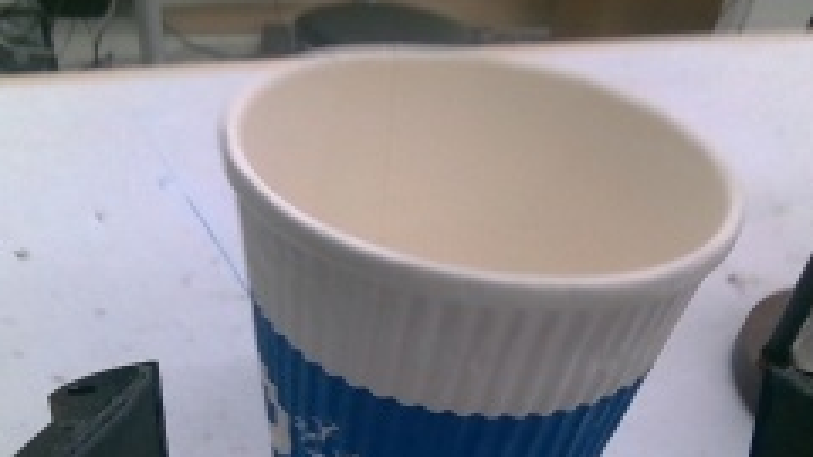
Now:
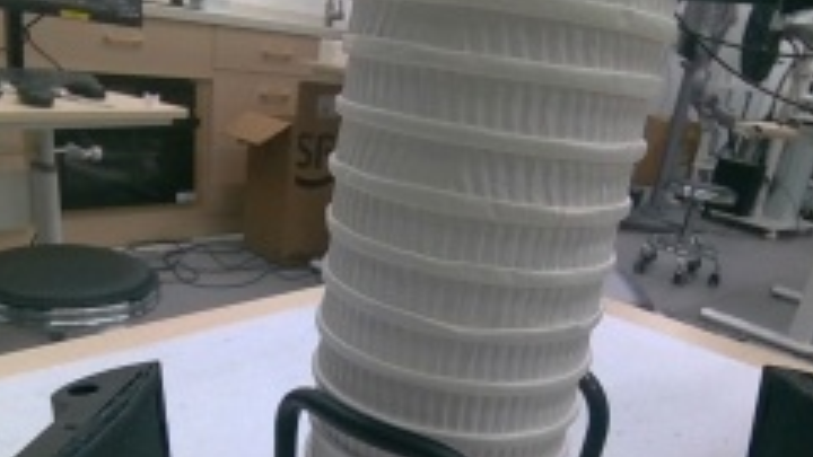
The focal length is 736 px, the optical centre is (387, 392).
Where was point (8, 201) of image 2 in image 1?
out of view
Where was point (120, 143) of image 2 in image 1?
out of view
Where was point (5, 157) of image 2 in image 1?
out of view
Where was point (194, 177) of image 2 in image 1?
out of view
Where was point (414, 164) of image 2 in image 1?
out of view
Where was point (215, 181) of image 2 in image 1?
out of view
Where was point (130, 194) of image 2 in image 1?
out of view
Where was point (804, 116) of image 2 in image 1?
out of view
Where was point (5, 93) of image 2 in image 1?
out of view
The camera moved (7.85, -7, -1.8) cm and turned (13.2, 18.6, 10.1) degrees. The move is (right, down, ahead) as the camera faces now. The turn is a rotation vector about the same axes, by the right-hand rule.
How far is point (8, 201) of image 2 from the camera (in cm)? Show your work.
In image 1: out of view, so can't triangulate
Depth by eye ≈ 188.9 cm
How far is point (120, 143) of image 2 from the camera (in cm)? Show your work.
In image 1: out of view, so can't triangulate
Depth by eye ≈ 264.0 cm
